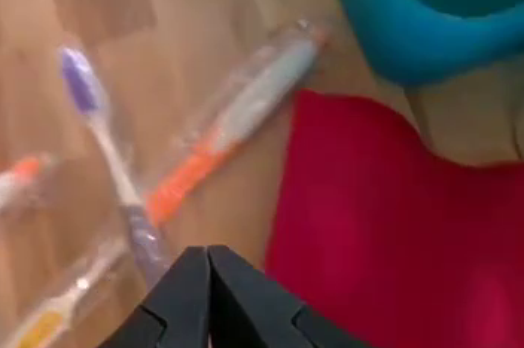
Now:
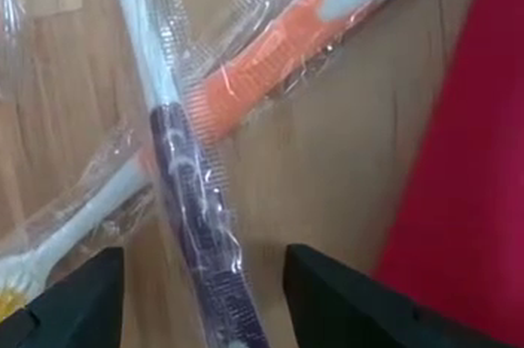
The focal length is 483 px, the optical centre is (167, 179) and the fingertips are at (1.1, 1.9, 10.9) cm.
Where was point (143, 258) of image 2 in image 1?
[128, 294]
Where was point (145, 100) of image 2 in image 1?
[119, 201]
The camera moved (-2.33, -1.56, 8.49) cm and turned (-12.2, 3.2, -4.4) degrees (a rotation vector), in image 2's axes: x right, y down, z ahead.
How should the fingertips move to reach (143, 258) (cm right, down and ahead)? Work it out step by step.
Match in image 1: (128, 294)
Lens distortion: small
Corrected for the turn = (128, 294) rotated by (12.2, -3.2, 4.4) degrees = (97, 185)
Parallax in y = 185 - 258 = -73 px
Pixels from centre = 185 - 179 = 6 px
Depth = (focal length * move down - pixels from centre * move ahead) / parallax = (483 * (-1.56) - 6 * 8.49) / (-73) = (-753.48 - 50.94) / (-73) = -804.42 / (-73) = 11.0 cm
Right of the camera = (x - centre x) * depth / focal length = (143 - 167) * 11.0 / 483 = -0.5 cm
Down from the camera = (y - centre y) * depth / focal length = (258 - 179) * 11.0 / 483 = 1.8 cm
Offset = (right, down, depth) - fingertips = (-0.5, 1.8, 11.0) - (1.1, 1.9, 10.9) = (-1.6, -0.1, 0.1) cm
Between the fingers? yes
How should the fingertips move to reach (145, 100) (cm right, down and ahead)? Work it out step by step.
Match in image 1: (119, 201)
Lens distortion: small
Corrected for the turn = (119, 201) rotated by (12.2, -3.2, 4.4) degrees = (93, 92)
Parallax in x = 93 - 145 = -52 px
Pixels from centre = 93 - 167 = -74 px
Depth = (focal length * move right - pixels from centre * move ahead) / parallax = (483 * (-2.33) - (-74) * 8.49) / (-52) = (-1125.39 - (-628.26)) / (-52) = -497.13 / (-52) = 9.6 cm
Right of the camera = (x - centre x) * depth / focal length = (145 - 167) * 9.6 / 483 = -0.4 cm
Down from the camera = (y - centre y) * depth / focal length = (100 - 179) * 9.6 / 483 = -1.6 cm
Offset = (right, down, depth) - fingertips = (-0.4, -1.6, 9.6) - (1.1, 1.9, 10.9) = (-1.5, -3.5, -1.3) cm
Between the fingers? no
